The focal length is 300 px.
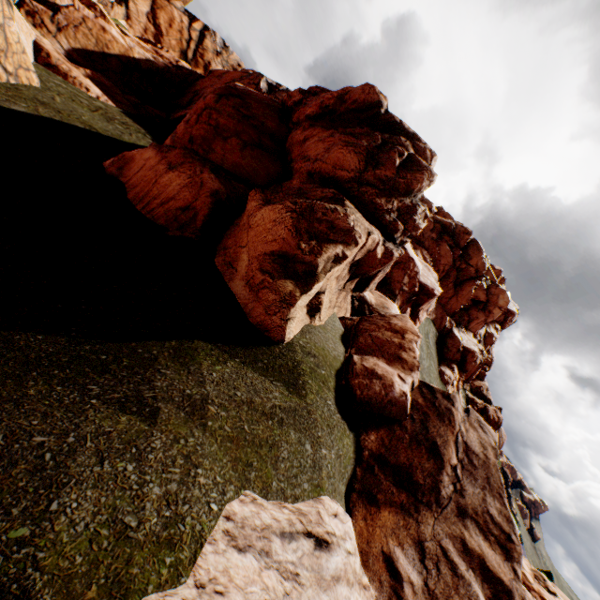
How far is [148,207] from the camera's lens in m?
10.5

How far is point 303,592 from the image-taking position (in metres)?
2.88

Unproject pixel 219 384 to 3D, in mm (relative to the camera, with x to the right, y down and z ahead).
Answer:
(-1127, 1193, 4219)

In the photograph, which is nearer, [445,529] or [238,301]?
[445,529]

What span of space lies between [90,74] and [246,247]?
2585cm

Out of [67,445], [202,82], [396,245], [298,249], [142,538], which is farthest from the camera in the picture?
[202,82]

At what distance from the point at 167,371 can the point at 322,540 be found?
9.21ft

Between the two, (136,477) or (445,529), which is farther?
(445,529)

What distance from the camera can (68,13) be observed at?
898 inches

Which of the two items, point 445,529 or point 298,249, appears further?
point 298,249

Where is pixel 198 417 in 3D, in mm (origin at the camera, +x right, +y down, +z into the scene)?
(-1230, 1423, 3629)

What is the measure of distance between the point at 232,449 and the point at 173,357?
1.71 meters

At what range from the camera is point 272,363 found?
522 cm

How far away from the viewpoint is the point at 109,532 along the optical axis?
2.45 metres

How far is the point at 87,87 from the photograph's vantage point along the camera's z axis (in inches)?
830

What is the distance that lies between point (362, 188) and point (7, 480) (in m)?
8.61

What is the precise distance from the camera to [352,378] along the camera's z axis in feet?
19.4

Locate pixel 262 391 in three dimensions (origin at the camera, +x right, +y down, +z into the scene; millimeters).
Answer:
(-571, 1373, 4508)

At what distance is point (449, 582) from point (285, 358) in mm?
3873

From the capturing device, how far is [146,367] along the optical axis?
4.15 metres

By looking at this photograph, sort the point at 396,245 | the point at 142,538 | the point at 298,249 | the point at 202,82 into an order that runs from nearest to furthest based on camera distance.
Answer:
1. the point at 142,538
2. the point at 298,249
3. the point at 396,245
4. the point at 202,82

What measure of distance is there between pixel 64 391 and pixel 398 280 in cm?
1900

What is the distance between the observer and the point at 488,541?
4895 millimetres
